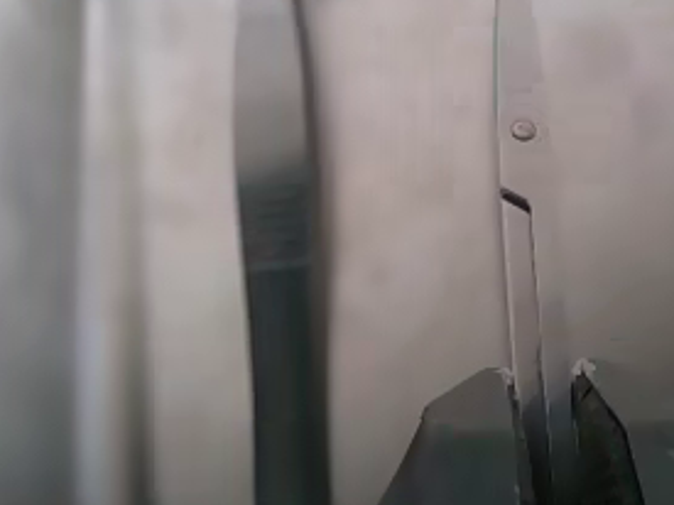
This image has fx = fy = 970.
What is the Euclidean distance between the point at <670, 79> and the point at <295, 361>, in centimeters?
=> 6.1 cm
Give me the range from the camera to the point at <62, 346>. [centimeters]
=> 11.3 cm
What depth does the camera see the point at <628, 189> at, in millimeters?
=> 116 mm
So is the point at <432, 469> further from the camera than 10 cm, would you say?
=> no
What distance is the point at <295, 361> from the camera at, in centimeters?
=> 11.1 cm
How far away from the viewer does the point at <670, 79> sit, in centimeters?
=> 12.3 cm
